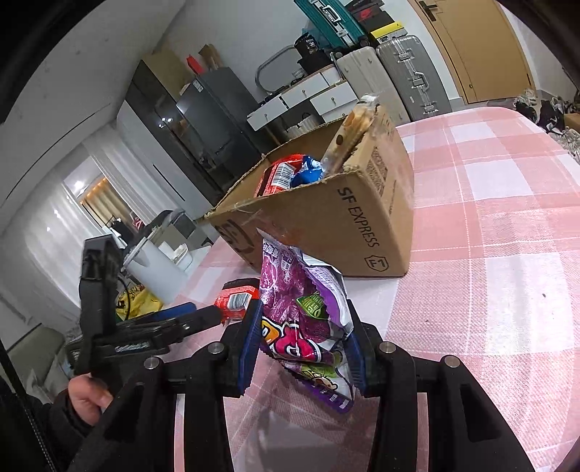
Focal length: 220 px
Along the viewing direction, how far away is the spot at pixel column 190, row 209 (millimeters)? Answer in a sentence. It's roughly 3720 mm from the lens.
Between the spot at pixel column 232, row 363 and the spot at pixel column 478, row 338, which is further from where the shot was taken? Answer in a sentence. The spot at pixel column 478, row 338 is the farther one.
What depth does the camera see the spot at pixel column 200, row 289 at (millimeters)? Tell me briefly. Close to 425 mm.
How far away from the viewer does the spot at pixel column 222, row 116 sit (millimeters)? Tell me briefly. Maybe 2113 mm.
